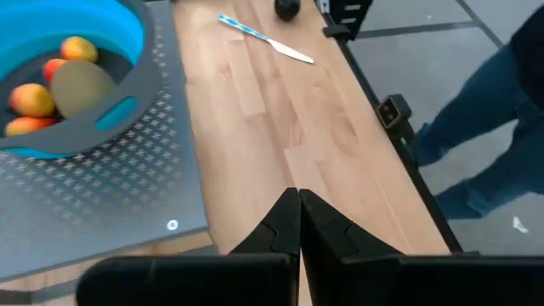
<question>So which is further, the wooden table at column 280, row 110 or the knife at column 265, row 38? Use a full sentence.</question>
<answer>Of the two, the wooden table at column 280, row 110 and the knife at column 265, row 38, the farther is the knife.</answer>
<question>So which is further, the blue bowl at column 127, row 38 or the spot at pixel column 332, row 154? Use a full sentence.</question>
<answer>Of the two, the blue bowl at column 127, row 38 and the spot at pixel column 332, row 154, the farther is the spot at pixel column 332, row 154.</answer>
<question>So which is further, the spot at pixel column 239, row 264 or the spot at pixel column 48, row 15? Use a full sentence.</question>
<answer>Of the two, the spot at pixel column 239, row 264 and the spot at pixel column 48, row 15, the farther is the spot at pixel column 48, row 15.</answer>
